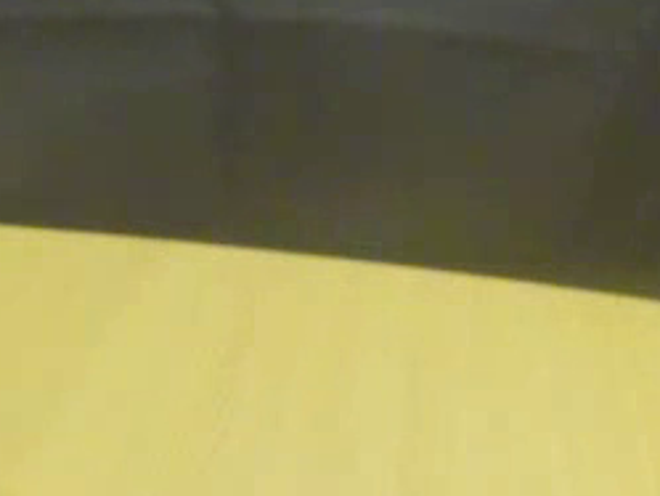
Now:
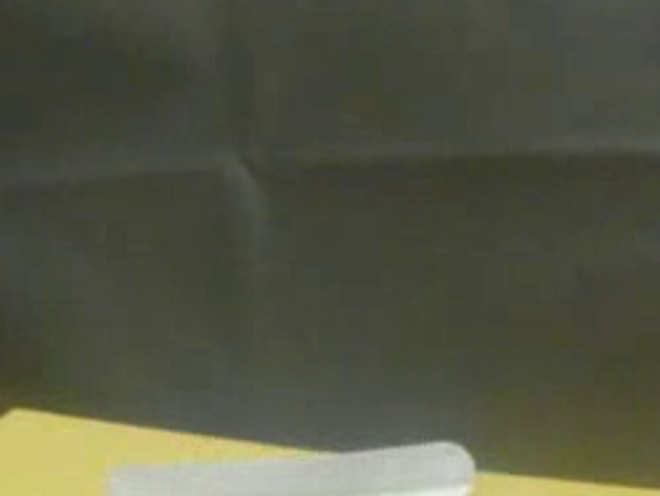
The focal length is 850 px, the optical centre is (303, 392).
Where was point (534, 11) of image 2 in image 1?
out of view
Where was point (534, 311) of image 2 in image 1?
[94, 124]
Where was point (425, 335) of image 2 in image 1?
[21, 142]
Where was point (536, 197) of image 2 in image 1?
[100, 45]
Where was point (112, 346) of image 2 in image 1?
out of view
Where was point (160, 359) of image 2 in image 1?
out of view
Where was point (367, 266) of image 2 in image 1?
out of view
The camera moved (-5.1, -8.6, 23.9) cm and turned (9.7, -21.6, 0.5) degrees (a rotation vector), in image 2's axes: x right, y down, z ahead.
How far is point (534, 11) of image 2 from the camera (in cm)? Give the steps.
Match in image 1: out of view, so can't triangulate
Estimated depth ≈ 43.0 cm
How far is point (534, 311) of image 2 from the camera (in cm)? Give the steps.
Match in image 1: (94, 124)
Lens distortion: too large to triangulate
Estimated depth ≈ 51.2 cm
